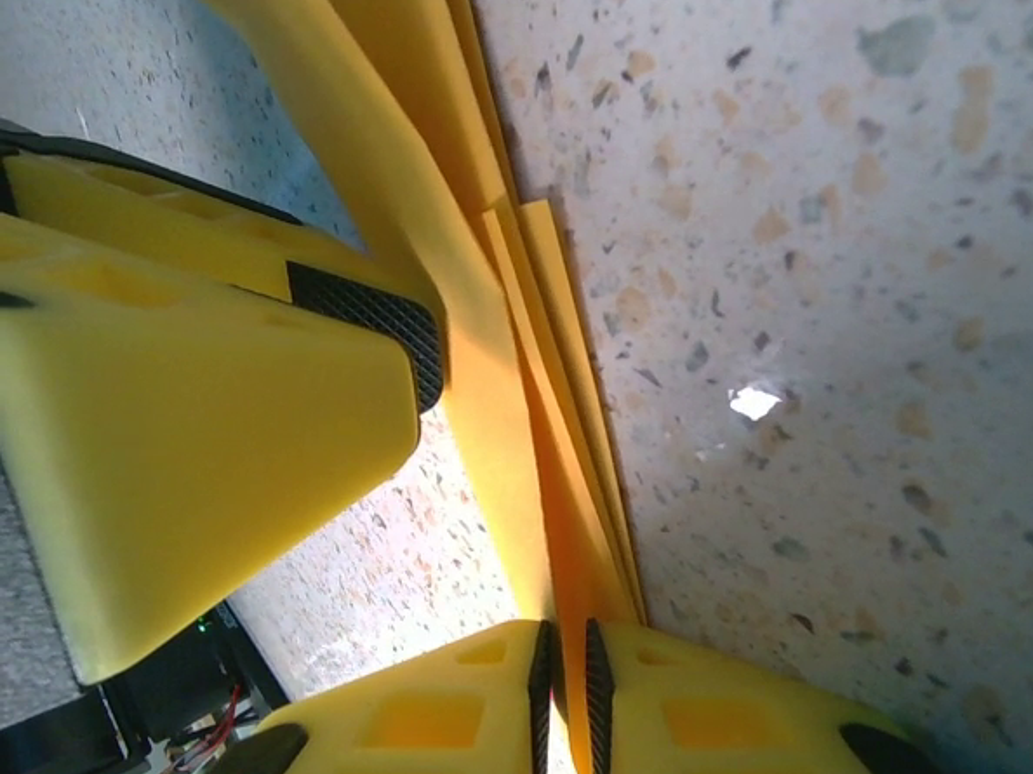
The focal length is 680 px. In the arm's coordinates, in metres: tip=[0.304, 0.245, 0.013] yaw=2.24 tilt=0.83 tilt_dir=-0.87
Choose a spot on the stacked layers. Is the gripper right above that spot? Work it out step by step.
Stacked layers: at (508, 385)
Where the gripper would land: (569, 653)
Offset right in the image: about -0.012 m
Offset up in the image: about 0.036 m
Image right, in the arm's axes = (cos(yaw), sin(yaw)) = (cos(2.24), sin(2.24)) = (-0.620, 0.784)
Image up, in the arm's axes = (-sin(yaw), cos(yaw)) = (-0.784, -0.620)
Move = offset right * image right + offset up * image up = -0.012 * (-0.620, 0.784) + 0.036 * (-0.784, -0.620) = (-0.021, -0.032) m
Target = tip + move = (0.304, 0.245) + (-0.021, -0.032) = (0.283, 0.213) m
Length of the move = sqrt((-0.021)^2 + (-0.032)^2) = 0.038 m
Lined up (within 0.02 m)? 0.038 >= 0.02, so no
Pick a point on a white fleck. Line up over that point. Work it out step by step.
White fleck: at (753, 400)
Where the gripper would land: (569, 653)
Offset right in the image: about 0.020 m
Offset up in the image: about 0.044 m
Image right, in the arm's axes = (cos(yaw), sin(yaw)) = (cos(2.24), sin(2.24)) = (-0.620, 0.784)
Image up, in the arm's axes = (-sin(yaw), cos(yaw)) = (-0.784, -0.620)
Move = offset right * image right + offset up * image up = 0.020 * (-0.620, 0.784) + 0.044 * (-0.784, -0.620) = (-0.047, -0.012) m
Target = tip + move = (0.304, 0.245) + (-0.047, -0.012) = (0.257, 0.233) m
Length of the move = sqrt((-0.047)^2 + (-0.012)^2) = 0.049 m
Lined up before the move (within 0.02 m)? 0.049 >= 0.02, so no
